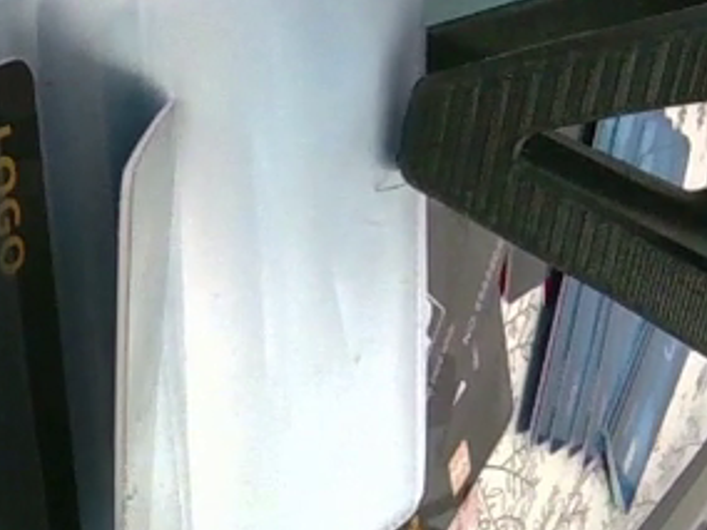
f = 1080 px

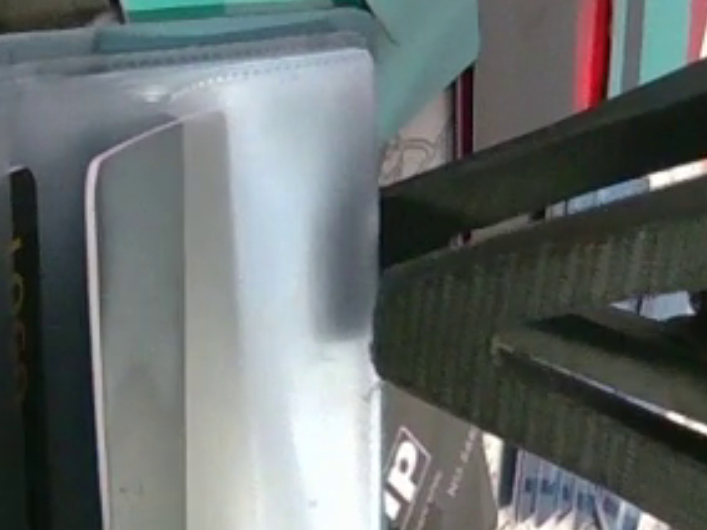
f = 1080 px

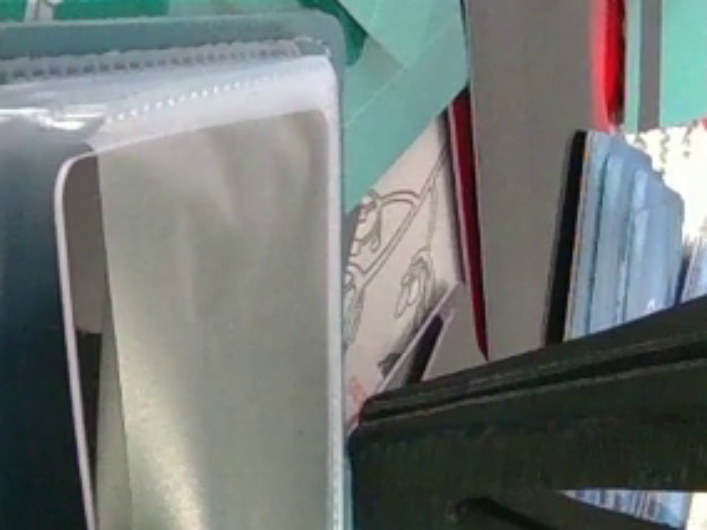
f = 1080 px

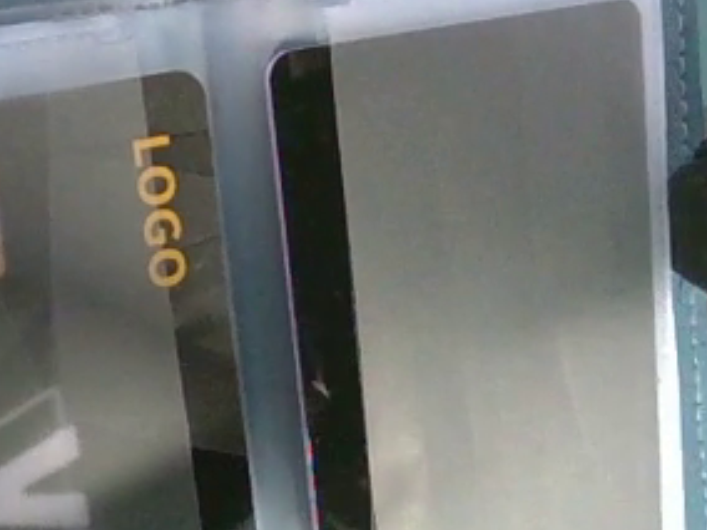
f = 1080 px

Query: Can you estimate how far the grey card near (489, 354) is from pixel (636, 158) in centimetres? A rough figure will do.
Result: about 3 cm
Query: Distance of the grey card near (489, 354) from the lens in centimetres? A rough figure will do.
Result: about 13 cm
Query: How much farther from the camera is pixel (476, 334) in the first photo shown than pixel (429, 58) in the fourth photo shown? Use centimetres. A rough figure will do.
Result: 11 cm
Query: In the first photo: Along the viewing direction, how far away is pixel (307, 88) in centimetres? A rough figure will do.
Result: about 14 cm
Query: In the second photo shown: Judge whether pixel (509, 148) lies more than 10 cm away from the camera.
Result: yes
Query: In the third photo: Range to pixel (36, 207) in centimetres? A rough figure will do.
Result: about 9 cm
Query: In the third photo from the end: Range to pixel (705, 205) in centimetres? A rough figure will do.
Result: about 14 cm
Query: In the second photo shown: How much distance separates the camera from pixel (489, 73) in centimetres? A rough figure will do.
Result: about 21 cm
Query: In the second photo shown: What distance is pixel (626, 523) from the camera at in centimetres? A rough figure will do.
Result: about 34 cm
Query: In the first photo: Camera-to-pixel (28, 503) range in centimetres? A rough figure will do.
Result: about 11 cm
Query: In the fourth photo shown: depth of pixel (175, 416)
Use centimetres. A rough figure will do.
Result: about 11 cm
